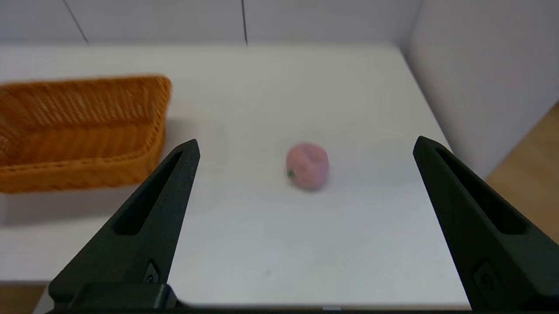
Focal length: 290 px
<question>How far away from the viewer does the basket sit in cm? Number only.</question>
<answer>50.0</answer>
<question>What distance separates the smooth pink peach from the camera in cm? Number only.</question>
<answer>44.1</answer>
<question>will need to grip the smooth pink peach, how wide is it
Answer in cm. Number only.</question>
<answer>6.8</answer>
